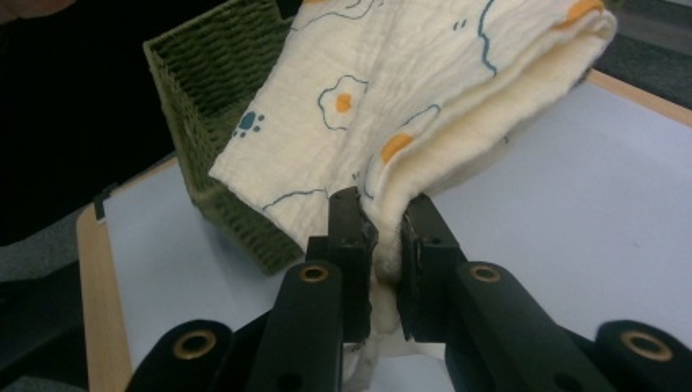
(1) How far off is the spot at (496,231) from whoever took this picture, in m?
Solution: I'd say 0.289 m.
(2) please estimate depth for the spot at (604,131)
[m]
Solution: 0.323 m or so.
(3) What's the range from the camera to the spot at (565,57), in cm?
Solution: 10.6 cm, roughly.
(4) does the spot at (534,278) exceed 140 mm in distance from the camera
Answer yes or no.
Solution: Yes
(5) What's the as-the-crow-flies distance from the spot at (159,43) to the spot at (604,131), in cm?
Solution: I'd say 44.9 cm.
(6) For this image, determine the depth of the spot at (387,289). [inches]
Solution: Roughly 3.7 in.
